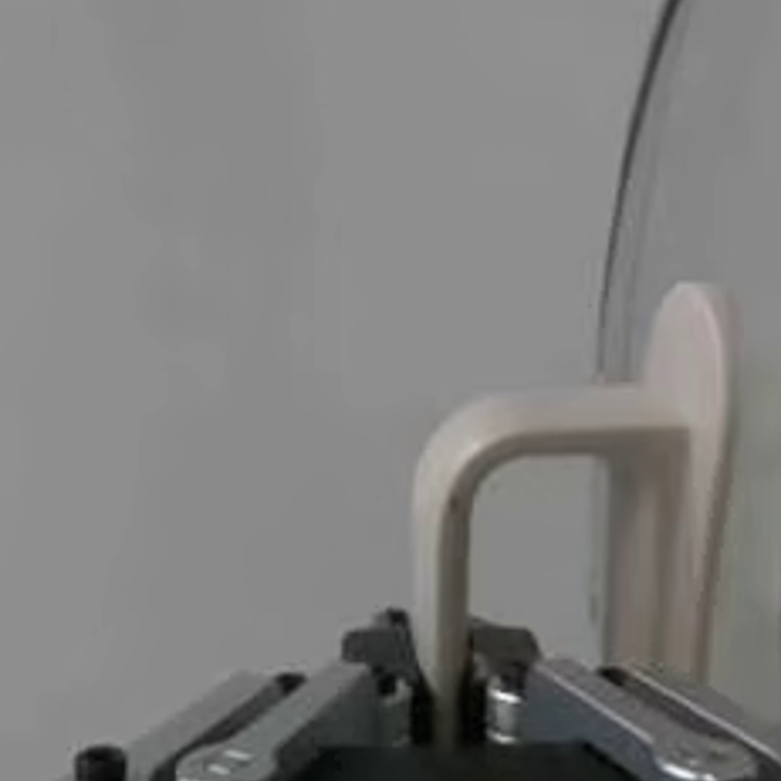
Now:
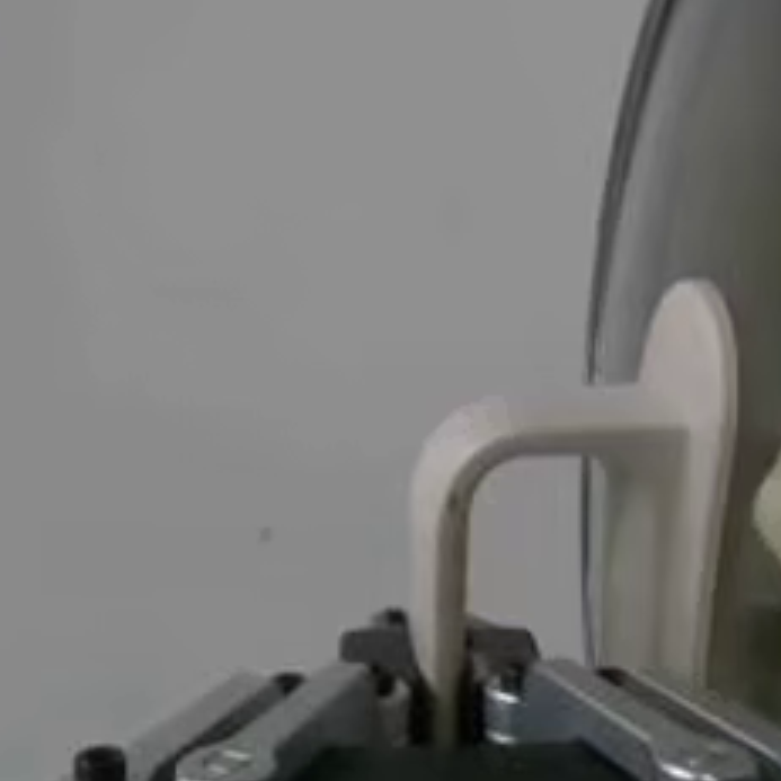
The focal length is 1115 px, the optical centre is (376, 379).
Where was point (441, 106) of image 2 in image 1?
[649, 135]
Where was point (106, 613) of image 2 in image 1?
[285, 594]
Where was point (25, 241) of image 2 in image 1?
[245, 237]
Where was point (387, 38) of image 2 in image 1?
[603, 68]
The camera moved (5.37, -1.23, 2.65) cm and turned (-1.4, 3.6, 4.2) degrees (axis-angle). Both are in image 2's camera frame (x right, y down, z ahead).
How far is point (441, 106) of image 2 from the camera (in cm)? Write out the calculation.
In image 1: (649, 135)
Lens distortion: small
With the camera's turn undone = (649, 135) rotated by (1.4, -3.6, -4.2) degrees = (558, 93)
Shift in x = 558 − 441 = 117 px
Pixels from centre = 558 − 376 = 182 px
Depth = (focal length × move right − pixels from centre × move ahead) / shift = (1115 × 5.37 − 182 × 2.65) / 117 = (5987.55 − 482.3) / 117 = 5505.25 / 117 = 47.1 cm
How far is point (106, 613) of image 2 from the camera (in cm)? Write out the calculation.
In image 1: (285, 594)
Lens distortion: small
With the camera's turn undone = (285, 594) rotated by (1.4, -3.6, -4.2) degrees = (230, 576)
Shift in x = 230 − 106 = 124 px
Pixels from centre = 230 − 376 = -146 px
Depth = (focal length × move right − pixels from centre × move ahead) / shift = (1115 × 5.37 − (-146) × 2.65) / 124 = (5987.55 − (-386.9)) / 124 = 6374.45 / 124 = 51.4 cm
